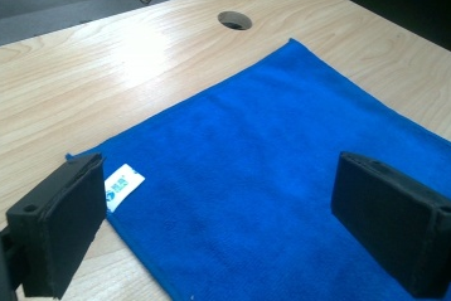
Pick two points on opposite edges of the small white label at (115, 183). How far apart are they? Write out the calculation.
True size ~ 2.1 cm
Edges: (108, 176), (127, 195)
Apparent size = sqrt((127 - 108)**2 + (195 - 176)**2) = 27 px
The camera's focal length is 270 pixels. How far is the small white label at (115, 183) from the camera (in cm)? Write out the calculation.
Distance = focal length * true size / apparent size = 270 * 2.1 / 27 = 21.0 cm
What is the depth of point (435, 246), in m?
0.06
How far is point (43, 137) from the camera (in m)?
0.22
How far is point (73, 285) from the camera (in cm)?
16.4
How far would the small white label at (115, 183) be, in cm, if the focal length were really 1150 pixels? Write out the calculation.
Distance = focal length * true size / apparent size = 1150 * 2.1 / 27 = 89.4 cm
